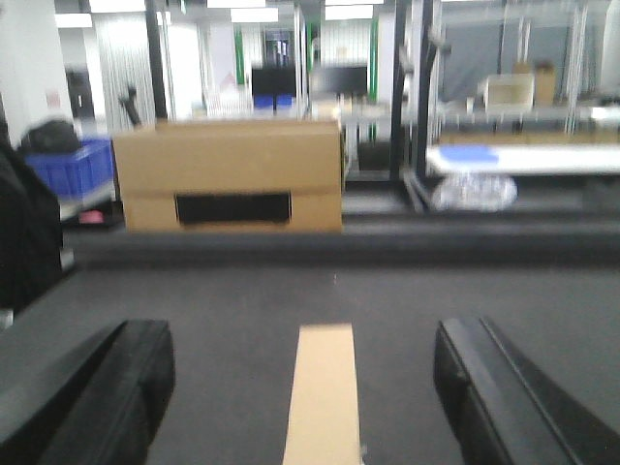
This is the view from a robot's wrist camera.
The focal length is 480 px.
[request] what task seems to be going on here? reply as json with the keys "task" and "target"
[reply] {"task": "reaching toward or handling an object", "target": "tan rectangular block or box"}
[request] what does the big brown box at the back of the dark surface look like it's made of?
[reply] it looks like it's made of cardboard.
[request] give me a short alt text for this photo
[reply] gripper over a dark table with cardboard boxes
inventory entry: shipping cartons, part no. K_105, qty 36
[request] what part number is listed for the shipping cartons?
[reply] K_105
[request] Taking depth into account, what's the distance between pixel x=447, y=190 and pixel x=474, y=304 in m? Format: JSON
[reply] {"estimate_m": 1.00}
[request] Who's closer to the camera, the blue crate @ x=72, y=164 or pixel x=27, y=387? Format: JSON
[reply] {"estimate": "pixel x=27, y=387"}
